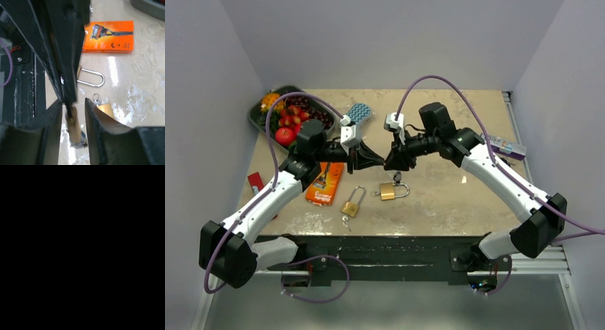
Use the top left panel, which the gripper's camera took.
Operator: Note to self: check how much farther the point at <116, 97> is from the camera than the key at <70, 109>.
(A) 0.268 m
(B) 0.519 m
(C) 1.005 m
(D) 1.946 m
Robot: (A) 0.268 m
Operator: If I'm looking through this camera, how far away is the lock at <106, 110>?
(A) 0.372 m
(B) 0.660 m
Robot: (A) 0.372 m
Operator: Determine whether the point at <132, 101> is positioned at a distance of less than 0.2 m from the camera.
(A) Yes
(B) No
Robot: (B) No
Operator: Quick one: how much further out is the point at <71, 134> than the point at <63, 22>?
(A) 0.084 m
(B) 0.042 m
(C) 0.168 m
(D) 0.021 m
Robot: (B) 0.042 m
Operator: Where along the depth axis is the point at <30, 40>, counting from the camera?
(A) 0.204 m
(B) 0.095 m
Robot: (B) 0.095 m
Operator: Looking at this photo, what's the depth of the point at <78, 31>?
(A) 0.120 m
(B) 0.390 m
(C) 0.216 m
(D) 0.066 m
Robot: (A) 0.120 m
